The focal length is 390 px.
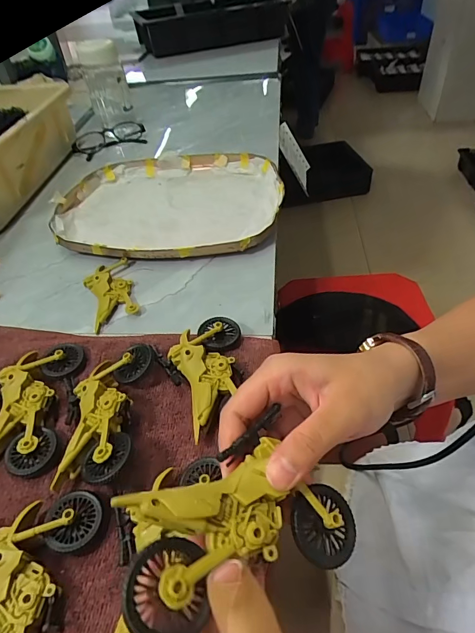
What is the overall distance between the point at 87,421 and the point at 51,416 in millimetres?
47

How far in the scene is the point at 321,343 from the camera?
0.738 meters

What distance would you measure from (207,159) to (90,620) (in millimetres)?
559

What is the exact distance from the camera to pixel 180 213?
1.675 ft

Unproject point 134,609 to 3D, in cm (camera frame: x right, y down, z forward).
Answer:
(-4.1, 11.6, 15.4)

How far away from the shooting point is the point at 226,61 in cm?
97.7

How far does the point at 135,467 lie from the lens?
0.279 meters

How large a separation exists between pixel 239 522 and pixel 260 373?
7.8 centimetres

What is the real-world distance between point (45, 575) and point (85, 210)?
17.45 inches

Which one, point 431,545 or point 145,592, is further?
point 431,545

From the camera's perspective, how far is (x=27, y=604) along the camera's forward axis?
215 mm

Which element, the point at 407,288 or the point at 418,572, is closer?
the point at 418,572

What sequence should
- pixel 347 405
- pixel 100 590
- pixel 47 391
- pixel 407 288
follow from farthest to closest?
pixel 407 288 > pixel 47 391 > pixel 100 590 > pixel 347 405

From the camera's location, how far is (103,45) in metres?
0.602

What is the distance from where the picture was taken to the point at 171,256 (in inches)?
17.56

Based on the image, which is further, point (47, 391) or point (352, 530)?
point (47, 391)

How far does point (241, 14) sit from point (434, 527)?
3.923ft

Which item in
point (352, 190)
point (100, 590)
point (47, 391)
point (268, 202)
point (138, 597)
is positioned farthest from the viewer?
point (352, 190)

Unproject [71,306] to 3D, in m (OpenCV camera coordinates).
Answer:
(-0.176, -0.011, 0.415)

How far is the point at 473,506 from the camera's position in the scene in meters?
0.325

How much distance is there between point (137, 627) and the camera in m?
0.151

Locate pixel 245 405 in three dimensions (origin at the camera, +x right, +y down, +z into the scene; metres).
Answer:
(0.004, 0.050, 0.218)

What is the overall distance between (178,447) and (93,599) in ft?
0.329
